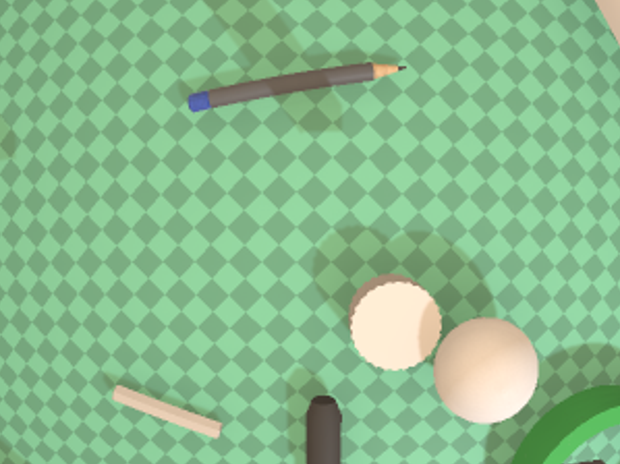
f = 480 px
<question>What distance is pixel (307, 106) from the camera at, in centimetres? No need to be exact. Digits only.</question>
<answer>19</answer>
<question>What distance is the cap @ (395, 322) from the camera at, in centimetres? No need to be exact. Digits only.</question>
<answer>18</answer>
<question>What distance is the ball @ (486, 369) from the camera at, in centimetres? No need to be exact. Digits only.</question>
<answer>16</answer>
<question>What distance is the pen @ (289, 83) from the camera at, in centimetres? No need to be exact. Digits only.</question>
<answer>18</answer>
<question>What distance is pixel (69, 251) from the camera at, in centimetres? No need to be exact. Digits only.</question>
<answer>20</answer>
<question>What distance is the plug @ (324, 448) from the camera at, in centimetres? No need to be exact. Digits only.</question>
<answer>19</answer>
